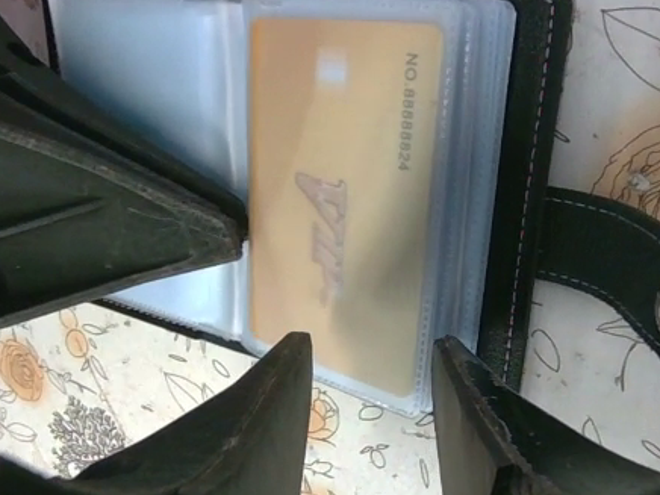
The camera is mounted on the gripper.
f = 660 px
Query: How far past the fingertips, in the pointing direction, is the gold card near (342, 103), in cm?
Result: 4.3 cm
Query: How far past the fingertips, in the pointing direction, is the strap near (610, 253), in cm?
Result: 1.0 cm
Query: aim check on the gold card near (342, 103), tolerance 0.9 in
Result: no
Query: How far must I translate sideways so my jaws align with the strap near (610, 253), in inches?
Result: right: 2.0 in
